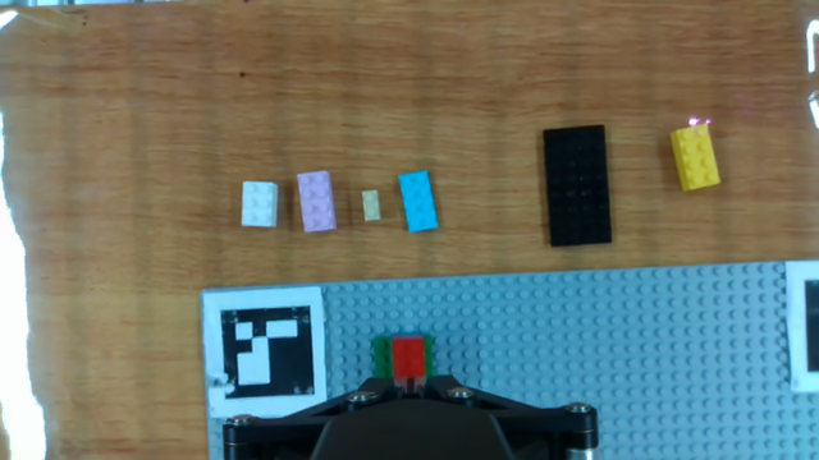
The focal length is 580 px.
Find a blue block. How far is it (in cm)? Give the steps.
Location: (416, 187)
Edges: (412, 172), (424, 230)
Span in pixels = sqrt((424 - 412)**2 + (230 - 172)**2) = 59 px
Real span ~ 3.2 cm
Distance = focal length * real span / span in pixels = 580 * 3.2 / 59 = 31.5 cm
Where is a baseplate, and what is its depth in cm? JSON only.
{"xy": [653, 343], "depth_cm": 31.6}
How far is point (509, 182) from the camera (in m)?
0.319
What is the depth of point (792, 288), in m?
0.310
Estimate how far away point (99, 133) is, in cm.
32.8
